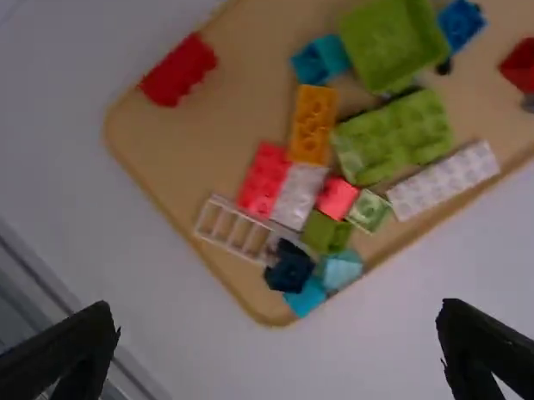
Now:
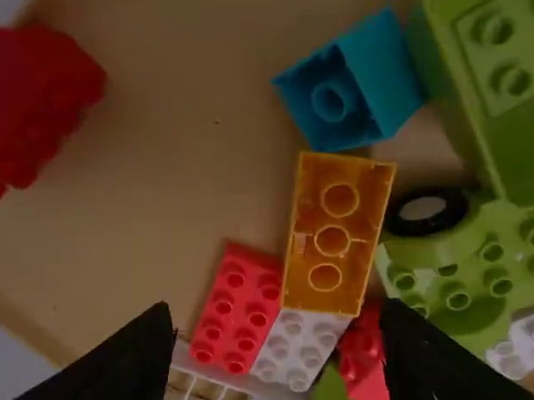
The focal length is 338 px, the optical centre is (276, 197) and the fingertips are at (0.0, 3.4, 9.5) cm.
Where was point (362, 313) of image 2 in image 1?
[328, 176]
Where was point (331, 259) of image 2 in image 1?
[313, 136]
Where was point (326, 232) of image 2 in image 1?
[311, 123]
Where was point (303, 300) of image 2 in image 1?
[299, 158]
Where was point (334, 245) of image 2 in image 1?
[314, 129]
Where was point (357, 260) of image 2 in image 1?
[324, 137]
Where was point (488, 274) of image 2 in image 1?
[381, 145]
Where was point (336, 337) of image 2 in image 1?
[316, 191]
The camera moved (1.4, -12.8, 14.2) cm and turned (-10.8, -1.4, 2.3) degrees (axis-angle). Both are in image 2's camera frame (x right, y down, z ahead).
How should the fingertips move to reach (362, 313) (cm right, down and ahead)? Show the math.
Match in image 1: (328, 176)
Lens distortion: small
Without the rotation = (328, 176) rotated by (10.8, 1.4, -2.3) degrees = (336, 108)
Shift in y = 108 - 313 = -205 px
Pixels from centre = 108 - 197 = -89 px
Depth = (focal length * move down - pixels from centre * move ahead) / shift = (338 * (-12.8) - (-89) * 14.2) / (-205) = (-4326.4 - (-1263.8)) / (-205) = -3062.6 / (-205) = 14.9 cm
Right of the camera = (x - centre x) * depth / focal length = (362 - 276) * 14.9 / 338 = 3.8 cm
Down from the camera = (y - centre y) * depth / focal length = (313 - 197) * 14.9 / 338 = 5.1 cm
From the fingertips = (right, down, depth) - fingertips = (3.8, 5.1, 14.9) - (0.0, 3.4, 9.5) = (3.8, 1.7, 5.4) cm
If I closed now, would that point be between the fingertips? no
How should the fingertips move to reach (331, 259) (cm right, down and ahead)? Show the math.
Match in image 1: (313, 136)
Lens distortion: small
Without the rotation = (313, 136) rotated by (10.8, 1.4, -2.3) degrees = (320, 65)
Shift in y = 65 - 259 = -194 px
Pixels from centre = 65 - 197 = -132 px
Depth = (focal length * move down - pixels from centre * move ahead) / shift = (338 * (-12.8) - (-132) * 14.2) / (-194) = (-4326.4 - (-1874.4)) / (-194) = -2452 / (-194) = 12.6 cm
Right of the camera = (x - centre x) * depth / focal length = (331 - 276) * 12.6 / 338 = 2.1 cm
Down from the camera = (y - centre y) * depth / focal length = (259 - 197) * 12.6 / 338 = 2.3 cm
From the fingertips = (right, down, depth) - fingertips = (2.1, 2.3, 12.6) - (0.0, 3.4, 9.5) = (2.1, -1.1, 3.1) cm
If I closed now, would that point be between the fingertips? no
